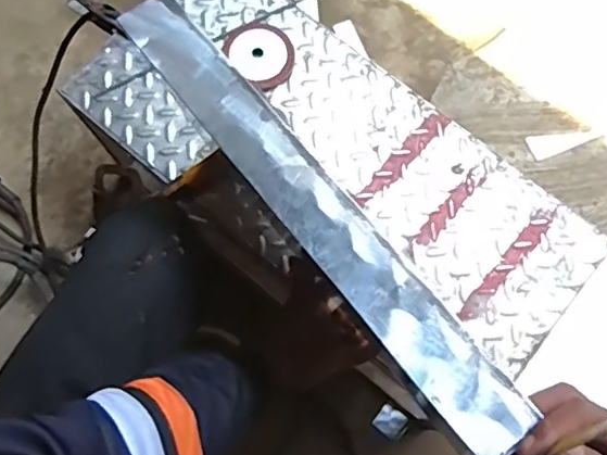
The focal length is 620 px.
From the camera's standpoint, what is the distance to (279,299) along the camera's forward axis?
24.64 inches

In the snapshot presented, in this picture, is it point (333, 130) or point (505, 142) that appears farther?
point (505, 142)

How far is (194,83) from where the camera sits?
50.2 cm

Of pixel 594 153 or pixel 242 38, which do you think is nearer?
pixel 242 38

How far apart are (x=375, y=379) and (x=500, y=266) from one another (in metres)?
0.334

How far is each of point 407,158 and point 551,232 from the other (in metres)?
0.199

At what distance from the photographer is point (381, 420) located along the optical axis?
98.4 cm

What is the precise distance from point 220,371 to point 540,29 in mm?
933

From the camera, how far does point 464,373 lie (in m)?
0.400

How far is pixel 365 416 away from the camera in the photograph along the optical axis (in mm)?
983

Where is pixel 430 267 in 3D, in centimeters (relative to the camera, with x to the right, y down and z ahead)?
(15.4, 4.9, 75.0)

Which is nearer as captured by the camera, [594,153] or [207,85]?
[207,85]

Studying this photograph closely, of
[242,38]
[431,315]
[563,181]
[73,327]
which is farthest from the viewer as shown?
[563,181]

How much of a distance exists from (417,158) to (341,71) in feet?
0.512

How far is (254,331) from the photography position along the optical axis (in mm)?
648

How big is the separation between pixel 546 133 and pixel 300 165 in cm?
79.0

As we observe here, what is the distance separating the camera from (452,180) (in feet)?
2.558

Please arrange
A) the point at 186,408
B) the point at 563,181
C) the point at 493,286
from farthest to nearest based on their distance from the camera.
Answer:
the point at 563,181, the point at 493,286, the point at 186,408

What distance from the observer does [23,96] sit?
114.2 centimetres

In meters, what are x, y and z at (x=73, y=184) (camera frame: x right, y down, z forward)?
(-0.393, -0.074, 1.090)

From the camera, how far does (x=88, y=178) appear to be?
3.580 ft

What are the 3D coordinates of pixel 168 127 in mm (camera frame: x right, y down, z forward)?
(-171, -127, 807)

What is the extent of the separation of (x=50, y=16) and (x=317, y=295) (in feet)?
2.718
